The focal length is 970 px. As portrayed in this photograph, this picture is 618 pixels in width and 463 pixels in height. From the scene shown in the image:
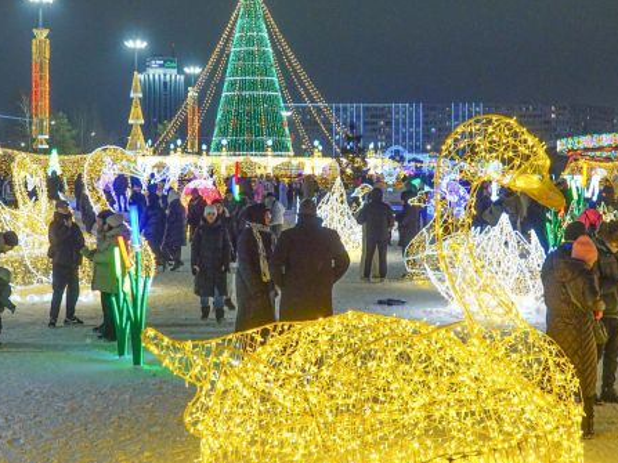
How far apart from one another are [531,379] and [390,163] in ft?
165

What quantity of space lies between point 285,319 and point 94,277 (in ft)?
11.4

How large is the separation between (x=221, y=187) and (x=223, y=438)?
78.6 ft

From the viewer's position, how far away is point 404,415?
4.97m

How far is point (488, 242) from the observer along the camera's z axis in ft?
40.6

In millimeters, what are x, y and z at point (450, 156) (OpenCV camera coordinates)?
(1342, -710, 9184)

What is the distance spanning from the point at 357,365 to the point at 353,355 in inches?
2.2

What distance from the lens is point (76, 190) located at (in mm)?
25431

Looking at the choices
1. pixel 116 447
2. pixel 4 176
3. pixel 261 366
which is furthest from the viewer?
pixel 4 176

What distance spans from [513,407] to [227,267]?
6.44 metres

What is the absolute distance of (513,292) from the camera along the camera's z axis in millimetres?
12654

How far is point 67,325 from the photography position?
11.3 meters

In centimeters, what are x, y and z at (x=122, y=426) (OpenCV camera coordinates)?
(-135, 141, 706)

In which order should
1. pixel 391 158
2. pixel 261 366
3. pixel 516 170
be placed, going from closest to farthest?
1. pixel 261 366
2. pixel 516 170
3. pixel 391 158

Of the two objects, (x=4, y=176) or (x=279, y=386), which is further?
(x=4, y=176)

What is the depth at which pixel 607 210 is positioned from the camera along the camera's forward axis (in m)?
22.6

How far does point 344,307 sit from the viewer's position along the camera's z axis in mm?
12445

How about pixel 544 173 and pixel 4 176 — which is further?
pixel 4 176

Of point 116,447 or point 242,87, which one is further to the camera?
point 242,87

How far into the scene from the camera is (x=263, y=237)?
8676 mm

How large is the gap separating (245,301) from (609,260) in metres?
2.99

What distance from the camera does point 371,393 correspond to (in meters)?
5.05

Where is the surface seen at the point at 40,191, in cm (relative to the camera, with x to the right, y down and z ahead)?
(-511, -77, 1859)
